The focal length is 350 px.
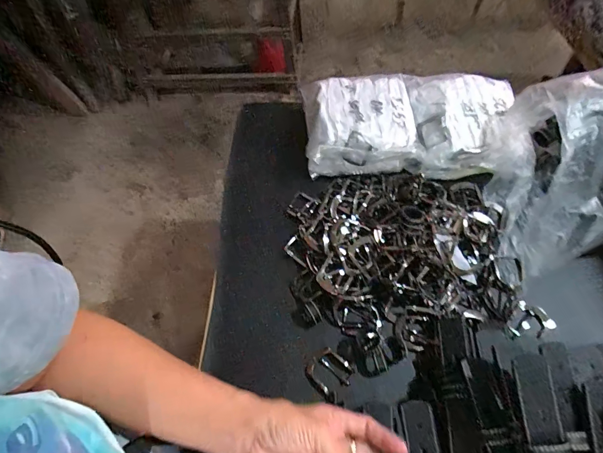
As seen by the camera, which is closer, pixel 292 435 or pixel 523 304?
pixel 292 435

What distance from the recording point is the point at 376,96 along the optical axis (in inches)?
22.40

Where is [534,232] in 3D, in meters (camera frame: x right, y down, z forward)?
(0.302, 0.008, 0.450)

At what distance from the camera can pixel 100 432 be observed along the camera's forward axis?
0.28m

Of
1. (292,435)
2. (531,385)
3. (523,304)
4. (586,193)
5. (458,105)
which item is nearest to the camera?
(292,435)

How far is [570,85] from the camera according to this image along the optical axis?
1.399 feet

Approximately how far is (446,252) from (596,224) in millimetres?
178

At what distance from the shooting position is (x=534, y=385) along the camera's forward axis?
0.34 metres

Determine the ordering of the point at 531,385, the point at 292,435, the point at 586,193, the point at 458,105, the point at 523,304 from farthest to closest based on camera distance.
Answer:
the point at 458,105, the point at 523,304, the point at 586,193, the point at 531,385, the point at 292,435

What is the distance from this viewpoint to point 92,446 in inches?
10.44

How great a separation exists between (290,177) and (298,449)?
40.2cm

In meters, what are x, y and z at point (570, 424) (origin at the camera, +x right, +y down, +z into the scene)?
(0.251, 0.184, 0.324)

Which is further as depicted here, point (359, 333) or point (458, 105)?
point (458, 105)

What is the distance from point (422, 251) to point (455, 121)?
222 mm

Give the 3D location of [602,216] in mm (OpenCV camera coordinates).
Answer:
(370, -13, 427)

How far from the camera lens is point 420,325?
1.505 ft

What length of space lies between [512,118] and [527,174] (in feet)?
0.32

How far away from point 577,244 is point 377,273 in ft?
0.84

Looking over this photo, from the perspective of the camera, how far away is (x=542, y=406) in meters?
0.33

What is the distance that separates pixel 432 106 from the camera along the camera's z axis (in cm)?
55.8

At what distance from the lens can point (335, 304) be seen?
18.59 inches

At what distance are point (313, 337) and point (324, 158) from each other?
271 mm

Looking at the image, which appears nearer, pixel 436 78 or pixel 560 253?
pixel 560 253
